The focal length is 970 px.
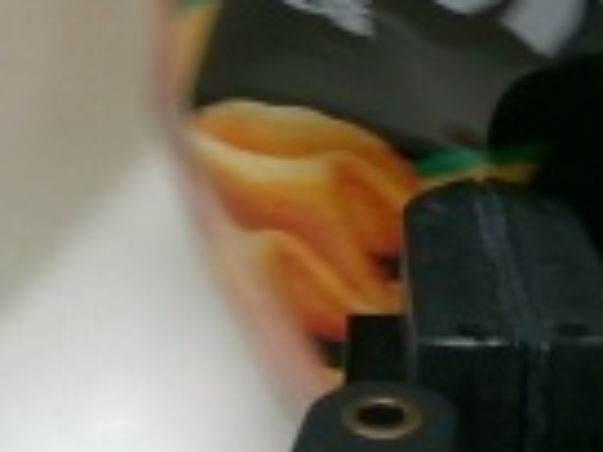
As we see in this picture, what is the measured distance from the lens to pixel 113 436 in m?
0.19

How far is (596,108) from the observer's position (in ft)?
0.28

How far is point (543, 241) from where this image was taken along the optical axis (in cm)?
8.9

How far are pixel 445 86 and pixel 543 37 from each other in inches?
0.42

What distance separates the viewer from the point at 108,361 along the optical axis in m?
0.20

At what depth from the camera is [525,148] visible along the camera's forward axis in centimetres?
9.3

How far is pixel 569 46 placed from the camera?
9.6 cm

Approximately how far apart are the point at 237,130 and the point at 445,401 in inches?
2.60

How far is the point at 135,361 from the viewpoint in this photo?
19.9cm

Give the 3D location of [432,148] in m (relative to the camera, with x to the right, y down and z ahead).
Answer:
(0.014, -0.008, 0.103)

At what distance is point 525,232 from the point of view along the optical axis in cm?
9.1

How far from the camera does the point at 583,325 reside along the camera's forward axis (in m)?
0.08

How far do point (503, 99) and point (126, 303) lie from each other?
0.435 ft

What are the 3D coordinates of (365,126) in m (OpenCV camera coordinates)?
(0.008, -0.011, 0.110)

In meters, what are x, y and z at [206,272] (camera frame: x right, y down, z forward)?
(-0.020, 0.010, 0.211)
